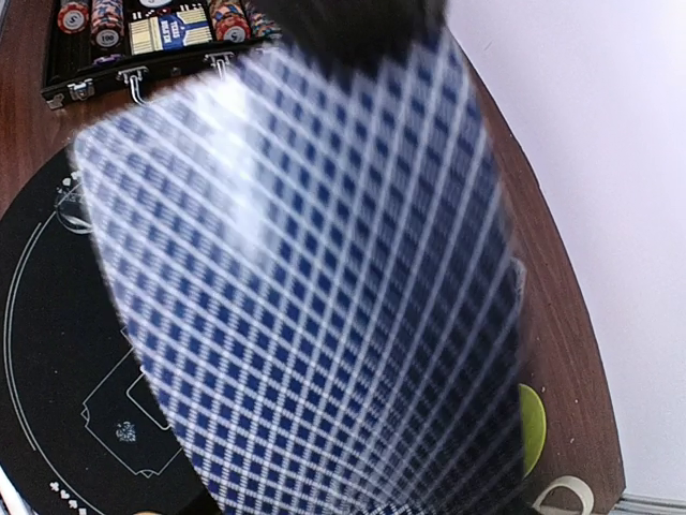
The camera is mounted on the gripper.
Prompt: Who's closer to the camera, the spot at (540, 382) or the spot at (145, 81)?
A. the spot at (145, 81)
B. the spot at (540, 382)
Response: A.

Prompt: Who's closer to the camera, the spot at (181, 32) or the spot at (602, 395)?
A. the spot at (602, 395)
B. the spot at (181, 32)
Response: B.

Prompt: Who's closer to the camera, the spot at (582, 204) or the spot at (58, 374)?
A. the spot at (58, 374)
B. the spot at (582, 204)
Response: A.

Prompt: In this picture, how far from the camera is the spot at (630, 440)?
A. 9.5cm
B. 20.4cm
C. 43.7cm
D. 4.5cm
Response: C.

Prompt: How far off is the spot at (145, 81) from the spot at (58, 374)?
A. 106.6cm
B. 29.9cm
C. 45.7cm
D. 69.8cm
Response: B.

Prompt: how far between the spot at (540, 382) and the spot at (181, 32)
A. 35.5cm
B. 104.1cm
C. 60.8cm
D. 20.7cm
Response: C.

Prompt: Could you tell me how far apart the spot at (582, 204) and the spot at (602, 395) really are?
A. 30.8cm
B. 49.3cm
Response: A.

